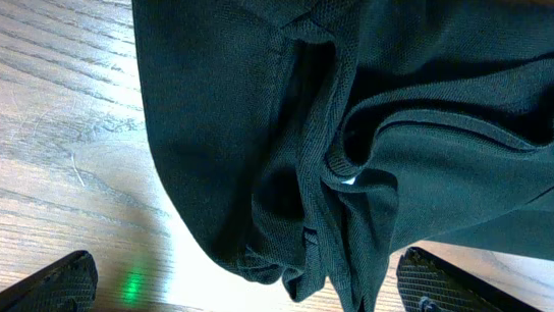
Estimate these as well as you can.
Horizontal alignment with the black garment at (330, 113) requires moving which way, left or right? right
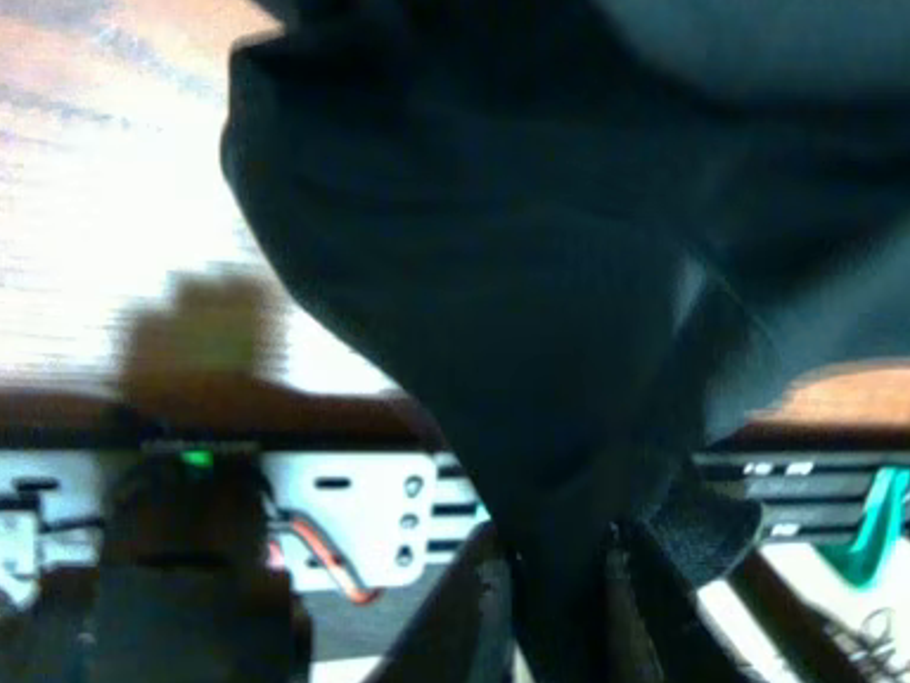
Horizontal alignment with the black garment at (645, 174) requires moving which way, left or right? right
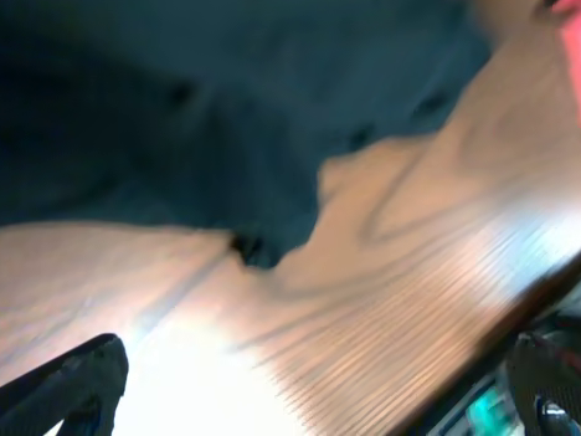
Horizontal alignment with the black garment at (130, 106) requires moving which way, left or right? left
